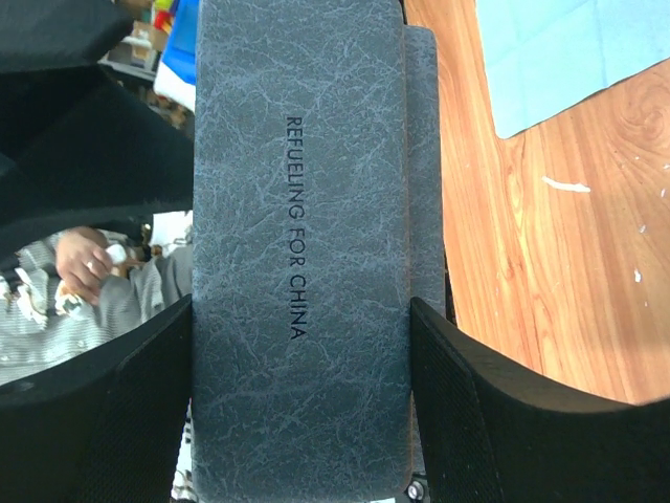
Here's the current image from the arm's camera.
Check if the pale blue cloth @ column 595, row 52 is closer to camera than the case lid @ column 302, row 157.
=> No
depth from camera for point column 262, row 323
I need it in centimeters.
=> ~13 cm
depth of point column 253, row 71
I need it in centimeters.
=> ~14 cm
How far apart, point to point, are the pale blue cloth @ column 595, row 52 and the case lid @ column 302, row 157? I need it in centimeters.
=> ~24 cm
